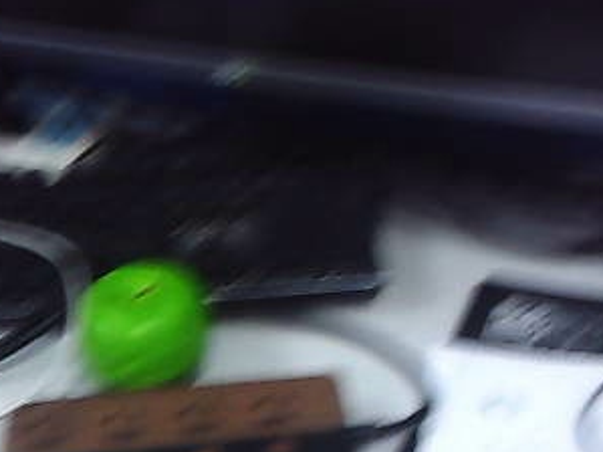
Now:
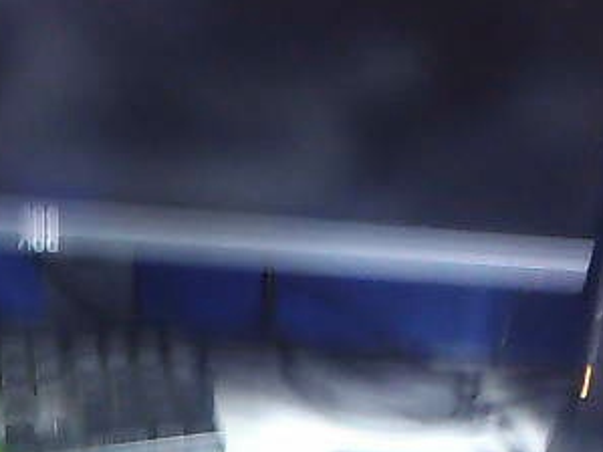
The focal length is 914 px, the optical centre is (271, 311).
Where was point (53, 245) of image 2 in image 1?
[244, 88]
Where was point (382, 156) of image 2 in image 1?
[557, 21]
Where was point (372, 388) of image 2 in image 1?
[530, 215]
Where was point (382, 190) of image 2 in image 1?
[553, 54]
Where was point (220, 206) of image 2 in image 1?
[396, 61]
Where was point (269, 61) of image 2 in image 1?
out of view
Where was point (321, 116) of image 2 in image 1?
out of view
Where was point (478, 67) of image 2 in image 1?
out of view
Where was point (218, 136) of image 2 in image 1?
out of view
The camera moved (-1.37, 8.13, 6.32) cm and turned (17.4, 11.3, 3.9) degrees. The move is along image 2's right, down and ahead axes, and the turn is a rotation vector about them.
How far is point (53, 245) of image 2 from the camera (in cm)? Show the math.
Same point in image 1: (244, 88)
Lens distortion: small
Corrected for the turn = (244, 88) rotated by (-17.4, -11.3, -3.9) degrees = (56, 377)
Disparity in y = 377 - 245 = 132 px
Pixels from centre = 377 - 311 = 66 px
Depth = (focal length · move down - pixels from centre · move ahead) / disparity = (914 · 8.13 - 66 · 6.32) / 132 = (7430.82 - 417.12) / 132 = 7013.7 / 132 = 53.1 cm
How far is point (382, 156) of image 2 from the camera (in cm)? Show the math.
Same point in image 1: (557, 21)
Lens distortion: small
Corrected for the turn = (557, 21) rotated by (-17.4, -11.3, -3.9) degrees = (349, 302)
Disparity in y = 302 - 156 = 146 px
Pixels from centre = 302 - 311 = -9 px
Depth = (focal length · move down - pixels from centre · move ahead) / disparity = (914 · 8.13 - (-9) · 6.32) / 146 = (7430.82 - (-56.88)) / 146 = 7487.7 / 146 = 51.3 cm
